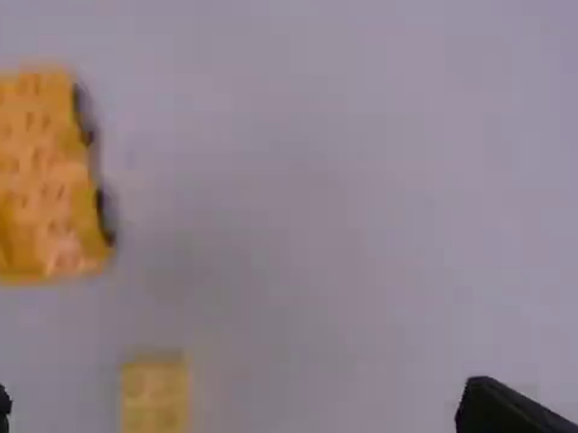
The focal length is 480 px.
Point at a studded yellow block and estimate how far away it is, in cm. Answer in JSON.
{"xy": [155, 415], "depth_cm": 22.0}
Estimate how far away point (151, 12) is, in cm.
22.2
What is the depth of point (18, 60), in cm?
21.8
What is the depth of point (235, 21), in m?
0.226
